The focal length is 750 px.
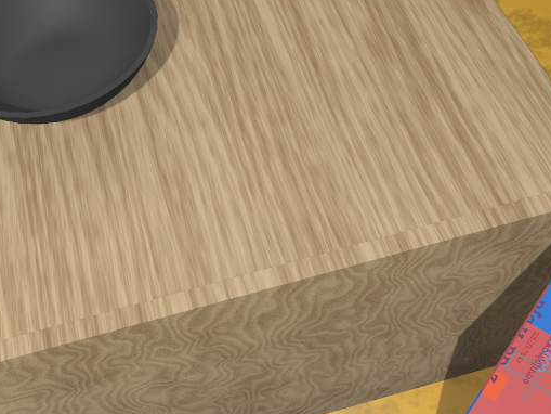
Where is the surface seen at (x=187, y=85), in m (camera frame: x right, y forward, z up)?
(-0.041, 0.347, 0.056)

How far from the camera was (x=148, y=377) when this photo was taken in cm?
31.4

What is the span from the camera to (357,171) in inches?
12.31

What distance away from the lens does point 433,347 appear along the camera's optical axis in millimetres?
373

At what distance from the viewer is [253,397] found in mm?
362

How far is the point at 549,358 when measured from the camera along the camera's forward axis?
0.814 feet

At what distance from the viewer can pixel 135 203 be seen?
31.0 cm

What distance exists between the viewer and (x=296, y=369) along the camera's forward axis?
34.9 cm

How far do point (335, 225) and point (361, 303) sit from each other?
0.038 metres

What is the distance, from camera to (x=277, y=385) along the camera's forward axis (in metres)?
0.358

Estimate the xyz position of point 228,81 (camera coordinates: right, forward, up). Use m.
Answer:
(-0.022, 0.347, 0.058)

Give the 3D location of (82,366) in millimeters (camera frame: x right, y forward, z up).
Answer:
(-76, 291, -63)

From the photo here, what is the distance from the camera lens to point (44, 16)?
0.368 meters
